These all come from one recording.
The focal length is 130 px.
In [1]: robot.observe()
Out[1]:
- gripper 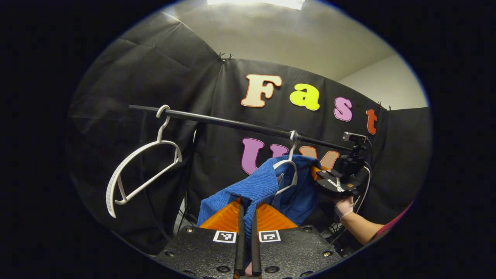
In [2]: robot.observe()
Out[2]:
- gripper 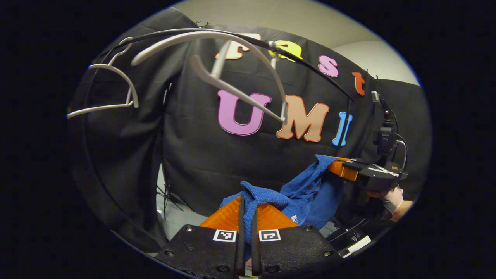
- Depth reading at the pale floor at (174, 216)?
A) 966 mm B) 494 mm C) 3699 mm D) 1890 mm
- A) 966 mm
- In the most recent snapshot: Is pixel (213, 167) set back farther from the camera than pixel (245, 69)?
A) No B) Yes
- B) Yes
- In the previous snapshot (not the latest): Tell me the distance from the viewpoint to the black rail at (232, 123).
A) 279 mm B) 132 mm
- A) 279 mm
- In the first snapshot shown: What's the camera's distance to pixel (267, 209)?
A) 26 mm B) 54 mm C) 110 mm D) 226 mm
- C) 110 mm
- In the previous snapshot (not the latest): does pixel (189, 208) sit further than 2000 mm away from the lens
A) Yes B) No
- B) No
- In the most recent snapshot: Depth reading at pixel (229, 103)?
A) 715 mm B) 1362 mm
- A) 715 mm
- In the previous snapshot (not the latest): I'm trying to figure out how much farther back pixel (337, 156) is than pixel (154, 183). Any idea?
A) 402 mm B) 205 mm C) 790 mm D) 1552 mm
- B) 205 mm
